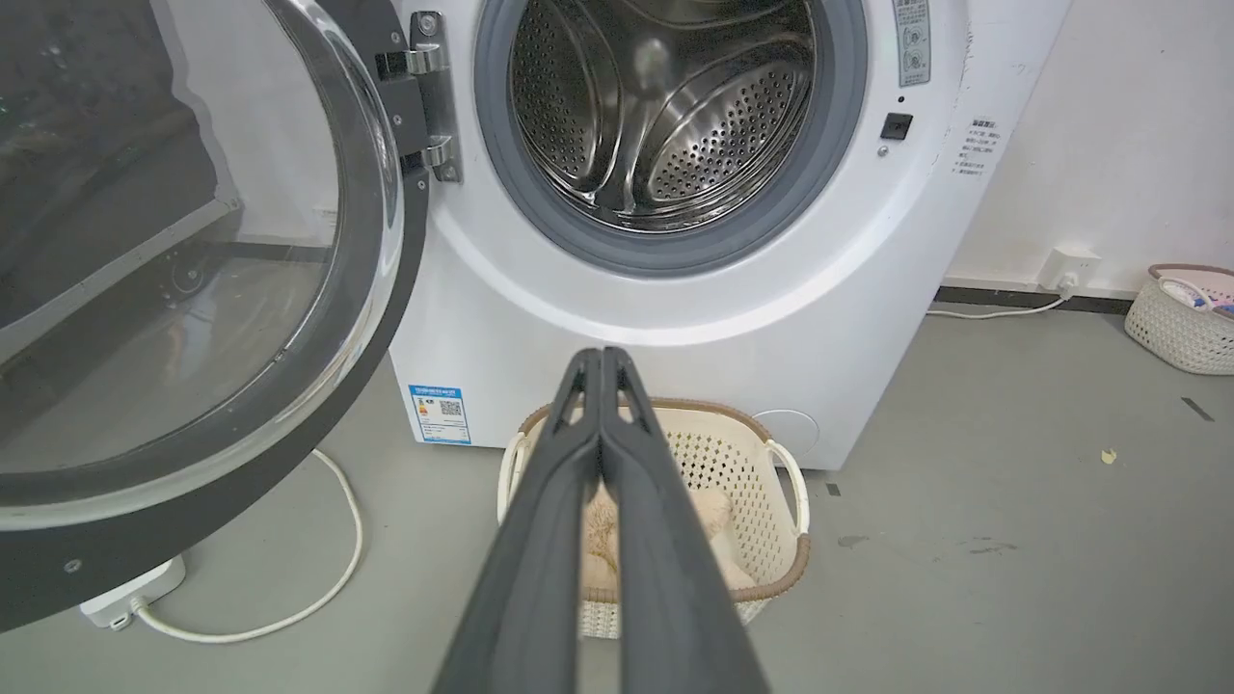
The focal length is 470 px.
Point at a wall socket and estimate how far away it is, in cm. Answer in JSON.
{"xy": [1073, 261], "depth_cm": 99.2}
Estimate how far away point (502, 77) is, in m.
0.403
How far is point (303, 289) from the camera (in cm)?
34.2
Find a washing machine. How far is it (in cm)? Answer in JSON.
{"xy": [477, 186], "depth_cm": 46.3}
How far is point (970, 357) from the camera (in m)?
0.940
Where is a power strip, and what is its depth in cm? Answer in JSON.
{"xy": [109, 608], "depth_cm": 47.7}
